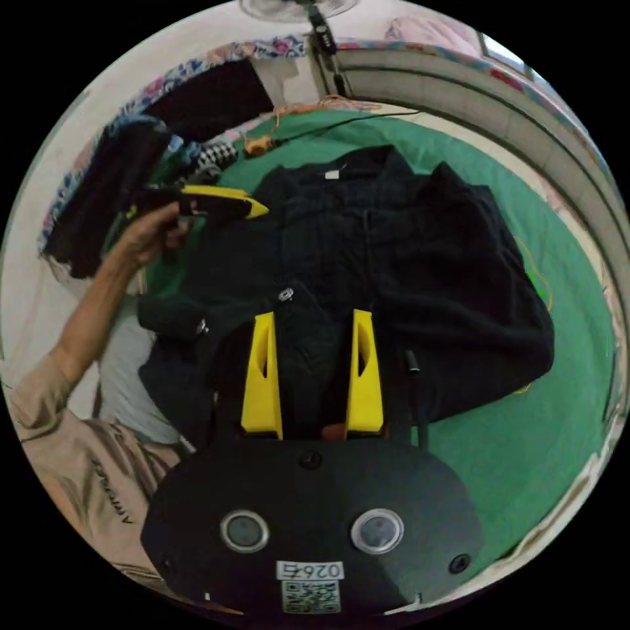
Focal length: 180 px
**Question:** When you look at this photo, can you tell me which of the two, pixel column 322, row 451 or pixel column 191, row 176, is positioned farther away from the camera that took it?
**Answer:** I'd go with pixel column 191, row 176.

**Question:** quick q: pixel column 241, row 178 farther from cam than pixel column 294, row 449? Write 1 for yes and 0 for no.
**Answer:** 1

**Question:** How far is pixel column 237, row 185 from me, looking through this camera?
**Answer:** 36 cm or so.

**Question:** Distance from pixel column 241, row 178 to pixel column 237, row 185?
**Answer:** It comes to 3 cm.

